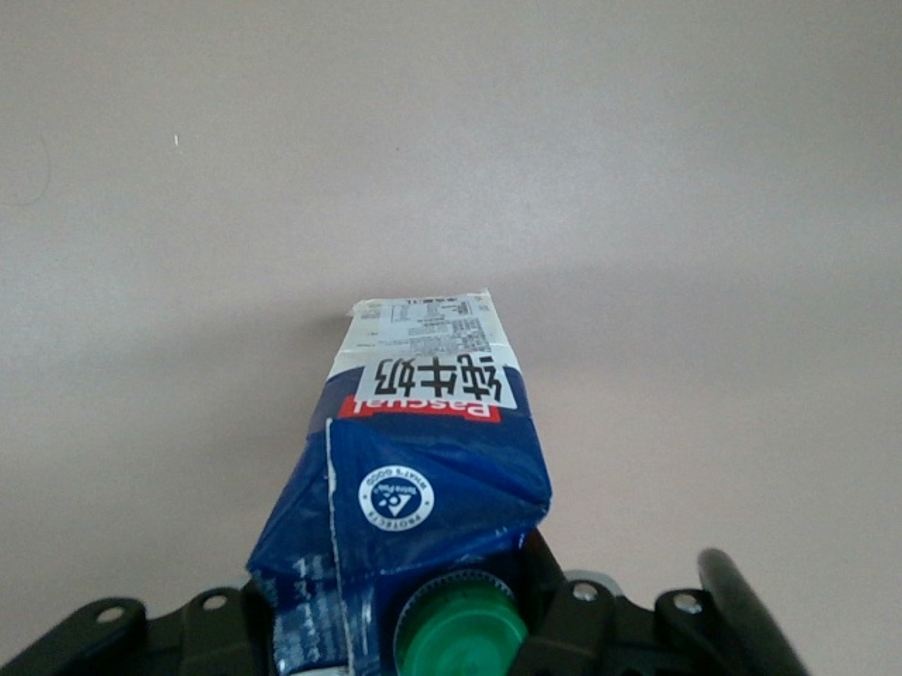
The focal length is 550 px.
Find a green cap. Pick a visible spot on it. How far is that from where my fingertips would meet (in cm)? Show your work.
Where the fingertips would meet: pixel (418, 538), depth ≈ 16.4 cm
Green cap: pixel (461, 627), depth ≈ 11.4 cm
Ahead = object depth − fingertip depth = 11.4 − 16.4 = -5.0 cm
Right of the fingertips ≈ 1.2 cm
Down from the fingertips ≈ 0.1 cm
Straight-line distance = √(ahead² + right² + down²) = √((-5.0)² + 1.2² + 0.1²) = 5.1 cm
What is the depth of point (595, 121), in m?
0.394
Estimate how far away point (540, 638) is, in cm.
9.2
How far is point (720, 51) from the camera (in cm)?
38.9
